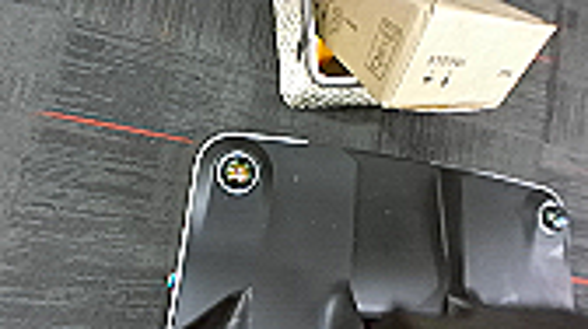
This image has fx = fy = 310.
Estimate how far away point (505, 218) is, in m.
0.522
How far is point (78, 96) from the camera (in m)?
0.603
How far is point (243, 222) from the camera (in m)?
0.406
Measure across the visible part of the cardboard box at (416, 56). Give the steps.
Real size ~ 31.2 cm
Edges: (341, 56), (533, 56)
Size in the image = 533 - 341 = 192 px
